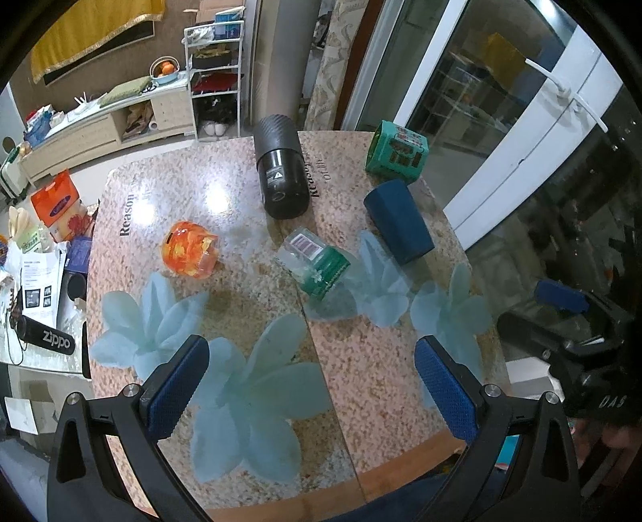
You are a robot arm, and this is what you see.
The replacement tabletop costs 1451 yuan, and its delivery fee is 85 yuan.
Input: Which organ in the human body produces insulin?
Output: Insulin is produced by the pancreas.
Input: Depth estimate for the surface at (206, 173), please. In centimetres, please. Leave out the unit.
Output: 38.4
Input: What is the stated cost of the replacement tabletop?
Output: The replacement tabletop costs 1451 yuan.
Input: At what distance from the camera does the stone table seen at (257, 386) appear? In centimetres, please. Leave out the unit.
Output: 26.8
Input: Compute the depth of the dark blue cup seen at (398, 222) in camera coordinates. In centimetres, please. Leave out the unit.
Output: 34.3
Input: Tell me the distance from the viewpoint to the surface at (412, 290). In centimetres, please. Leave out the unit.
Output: 36.3
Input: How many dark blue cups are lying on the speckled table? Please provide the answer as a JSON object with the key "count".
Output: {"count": 1}
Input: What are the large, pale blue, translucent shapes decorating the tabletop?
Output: They are flower shapes with broad, pointed petals.
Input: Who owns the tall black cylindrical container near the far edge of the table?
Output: The photo does not reveal who owns the black container.
